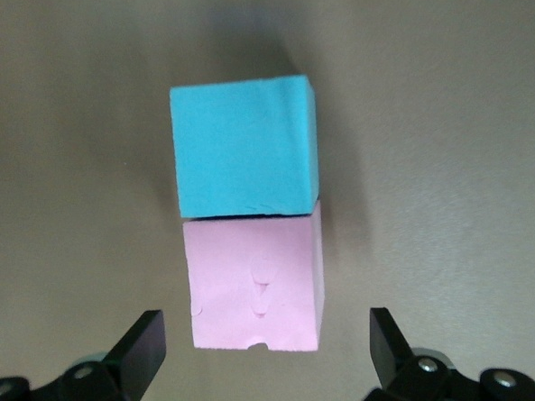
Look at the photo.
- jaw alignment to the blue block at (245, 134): 0.01 m to the left, then 0.08 m up.
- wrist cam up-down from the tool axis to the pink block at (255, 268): 0.02 m up.
